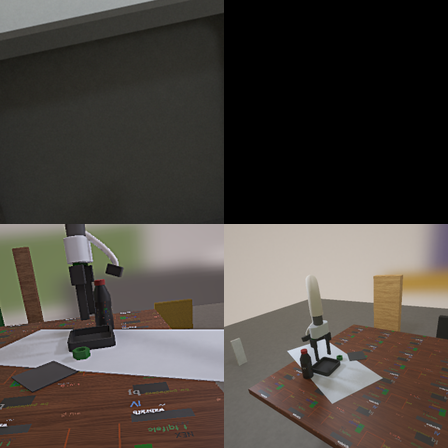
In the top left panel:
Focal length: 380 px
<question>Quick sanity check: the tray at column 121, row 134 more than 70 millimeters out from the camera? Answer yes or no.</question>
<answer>yes</answer>
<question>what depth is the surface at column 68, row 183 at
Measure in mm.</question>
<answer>166</answer>
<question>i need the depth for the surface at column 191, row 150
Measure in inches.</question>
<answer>6.6</answer>
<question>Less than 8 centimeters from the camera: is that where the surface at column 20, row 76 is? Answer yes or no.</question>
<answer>no</answer>
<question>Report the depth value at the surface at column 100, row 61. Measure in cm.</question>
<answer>15.0</answer>
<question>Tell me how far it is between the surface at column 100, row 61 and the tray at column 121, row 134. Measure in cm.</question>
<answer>3.2</answer>
